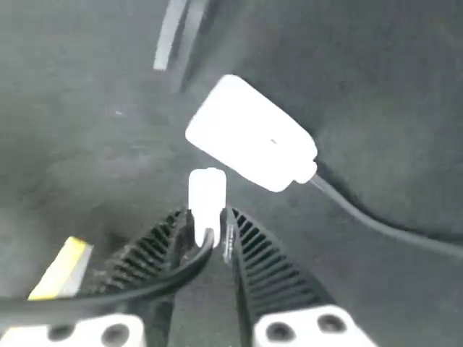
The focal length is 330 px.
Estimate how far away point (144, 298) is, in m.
0.082
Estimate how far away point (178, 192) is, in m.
0.175
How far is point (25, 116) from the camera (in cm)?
16.9
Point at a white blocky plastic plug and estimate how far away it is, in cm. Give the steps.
Position in the image: (239, 126)
Edge pixels: (204, 102), (312, 176)
Apparent size = √((312 − 204)² + (176 − 102)²) = 131 px
True size ≈ 5.9 cm
Depth = focal length × true size / apparent size = 330 × 5.9 / 131 = 14.9 cm
